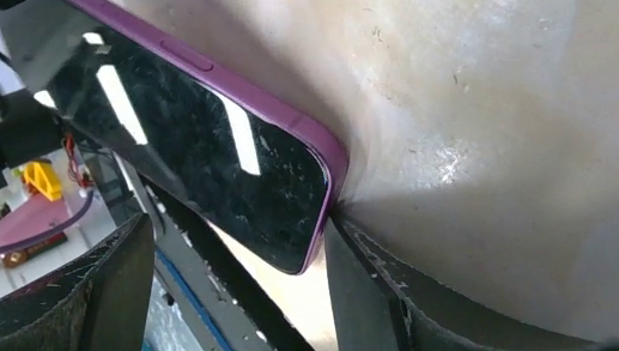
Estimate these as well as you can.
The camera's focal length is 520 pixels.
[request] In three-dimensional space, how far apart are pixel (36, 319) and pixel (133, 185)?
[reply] 26 centimeters.
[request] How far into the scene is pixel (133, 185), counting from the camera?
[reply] 32 centimeters.
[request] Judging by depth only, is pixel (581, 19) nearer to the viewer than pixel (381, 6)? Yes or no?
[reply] Yes.
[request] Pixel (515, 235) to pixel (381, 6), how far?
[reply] 5 centimeters.
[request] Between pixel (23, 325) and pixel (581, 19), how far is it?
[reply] 9 centimeters.
